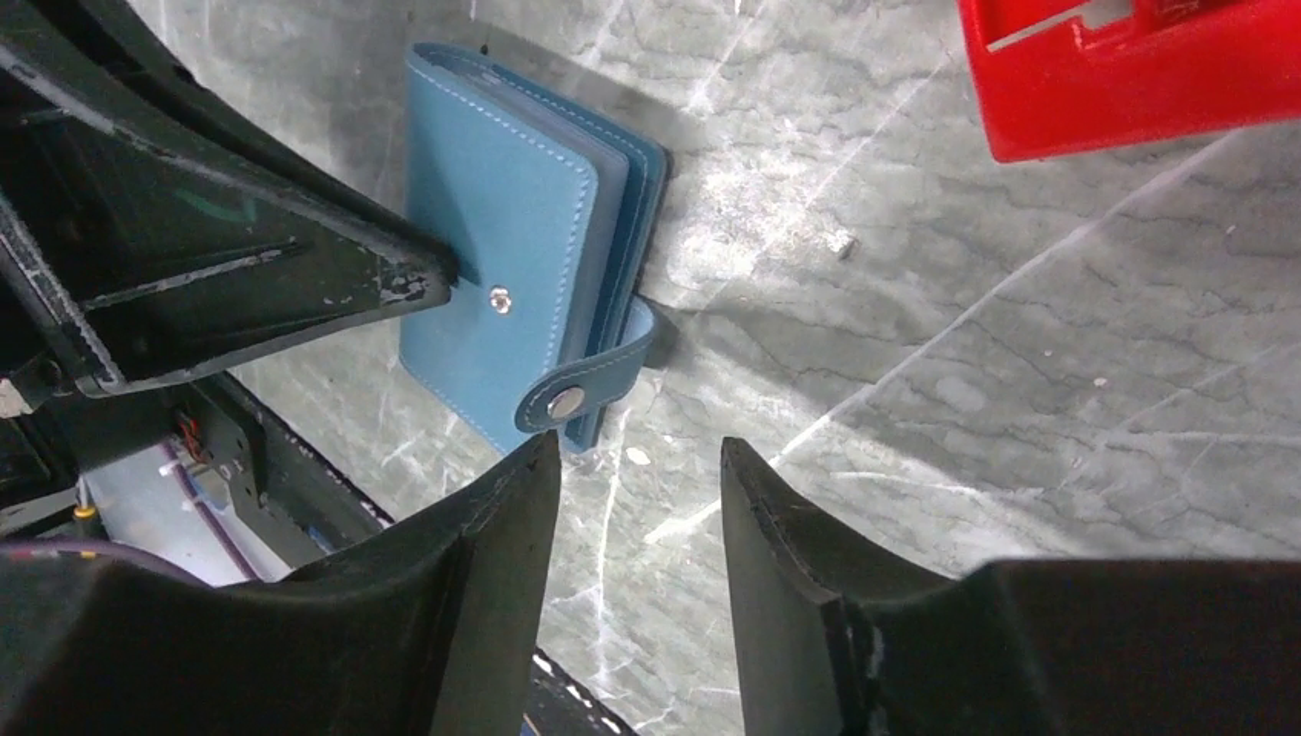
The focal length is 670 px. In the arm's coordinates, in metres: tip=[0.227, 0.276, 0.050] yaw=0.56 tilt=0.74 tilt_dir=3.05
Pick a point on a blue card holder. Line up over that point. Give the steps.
Blue card holder: at (534, 180)
Spot straight below the gripper: (724, 385)
Error right in the picture: about -0.042 m
Error up in the picture: about 0.052 m
Picture right, in the arm's axes = (cos(yaw), sin(yaw)) = (cos(0.56), sin(0.56)) = (0.847, 0.531)
Picture up, in the arm's axes = (-sin(yaw), cos(yaw)) = (-0.531, 0.847)
Move = error right * picture right + error up * picture up = -0.042 * (0.847, 0.531) + 0.052 * (-0.531, 0.847) = (-0.063, 0.022) m
Goal = tip + move = (0.227, 0.276) + (-0.063, 0.022) = (0.164, 0.298) m
Length of the move = sqrt((-0.063)^2 + 0.022^2) = 0.067 m
Lined up to begin with (within 0.02 m)? 0.067 >= 0.02, so no
